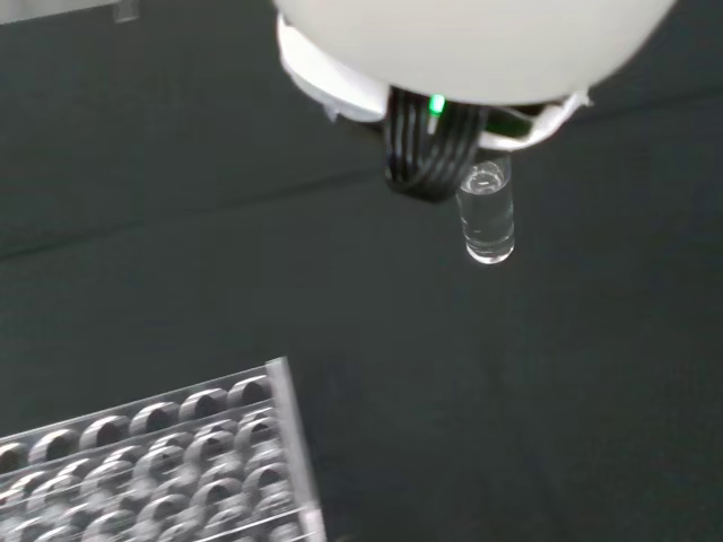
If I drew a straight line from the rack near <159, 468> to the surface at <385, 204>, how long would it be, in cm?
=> About 25.3 centimetres, straight-line.
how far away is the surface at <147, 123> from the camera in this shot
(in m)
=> Maybe 0.599 metres.
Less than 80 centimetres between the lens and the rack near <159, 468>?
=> Yes.
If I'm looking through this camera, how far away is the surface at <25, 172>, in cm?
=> Close to 56.6 centimetres.
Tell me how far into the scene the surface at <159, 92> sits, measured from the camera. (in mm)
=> Estimated at 627 millimetres.
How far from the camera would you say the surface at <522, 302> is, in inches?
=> 18.5 inches or so.
